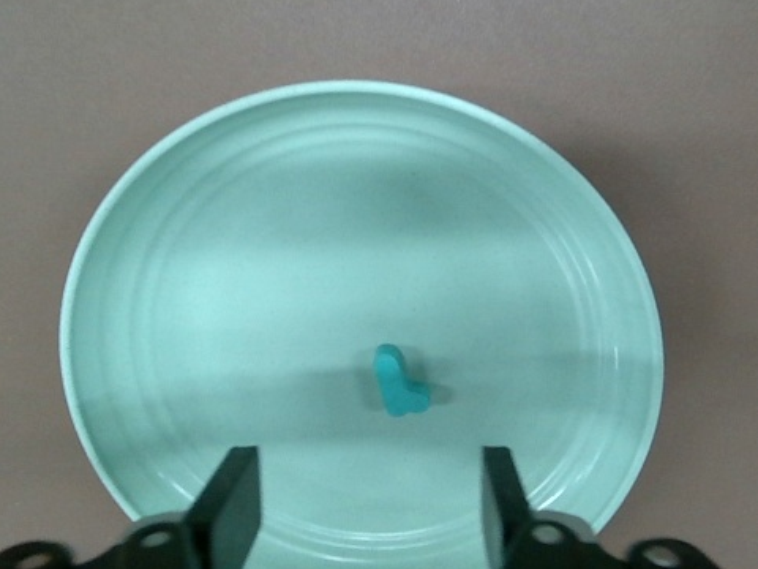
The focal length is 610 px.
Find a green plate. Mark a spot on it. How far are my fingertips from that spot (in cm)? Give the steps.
Where the fingertips would meet: pixel (369, 475), depth ≈ 16.4 cm
Green plate: pixel (313, 225), depth ≈ 20.7 cm
Forward = object depth - fingertip depth = 20.7 - 16.4 = 4.3 cm
Right of the fingertips ≈ -2.1 cm
Down from the fingertips ≈ -6.9 cm
Total distance = sqrt(forward^2 + right^2 + down^2) = sqrt(4.3^2 + (-2.1)^2 + (-6.9)^2) = 8.4 cm
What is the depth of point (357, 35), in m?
0.196
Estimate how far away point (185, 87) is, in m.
0.203
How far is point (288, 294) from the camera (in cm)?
21.5
